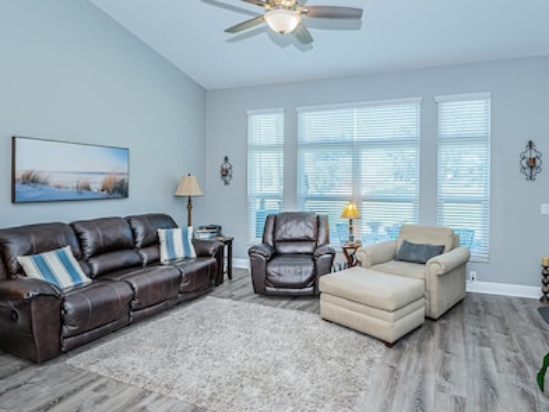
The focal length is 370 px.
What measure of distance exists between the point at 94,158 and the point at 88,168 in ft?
0.46

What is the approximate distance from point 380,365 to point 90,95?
4327 mm

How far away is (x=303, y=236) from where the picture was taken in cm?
509

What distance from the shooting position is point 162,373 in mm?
2887

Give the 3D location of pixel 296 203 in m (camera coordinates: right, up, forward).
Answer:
(0.39, 0.05, 5.74)

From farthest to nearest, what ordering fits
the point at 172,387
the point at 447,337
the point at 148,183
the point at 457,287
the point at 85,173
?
the point at 148,183
the point at 85,173
the point at 457,287
the point at 447,337
the point at 172,387

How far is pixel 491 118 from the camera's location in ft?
14.1

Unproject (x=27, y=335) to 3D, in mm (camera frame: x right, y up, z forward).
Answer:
(-1862, -993, 3127)

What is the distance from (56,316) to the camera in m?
3.19

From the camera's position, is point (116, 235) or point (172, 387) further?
point (116, 235)

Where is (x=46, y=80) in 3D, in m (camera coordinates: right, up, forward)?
(-2.35, 1.33, 4.17)

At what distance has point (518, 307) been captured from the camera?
3.84 m

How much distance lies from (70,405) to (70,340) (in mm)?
833

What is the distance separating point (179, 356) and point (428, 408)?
195 cm

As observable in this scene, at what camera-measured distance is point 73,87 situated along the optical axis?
4.44 m

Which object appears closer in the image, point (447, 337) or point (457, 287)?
point (447, 337)

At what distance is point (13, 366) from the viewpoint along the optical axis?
3.14m

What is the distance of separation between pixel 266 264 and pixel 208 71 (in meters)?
3.17

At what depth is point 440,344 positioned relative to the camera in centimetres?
308

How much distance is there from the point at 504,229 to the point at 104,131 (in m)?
5.16

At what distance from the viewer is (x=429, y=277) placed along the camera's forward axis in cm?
353

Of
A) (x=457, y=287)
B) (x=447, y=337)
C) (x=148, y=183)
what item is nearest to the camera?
(x=447, y=337)

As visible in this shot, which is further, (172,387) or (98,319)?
(98,319)
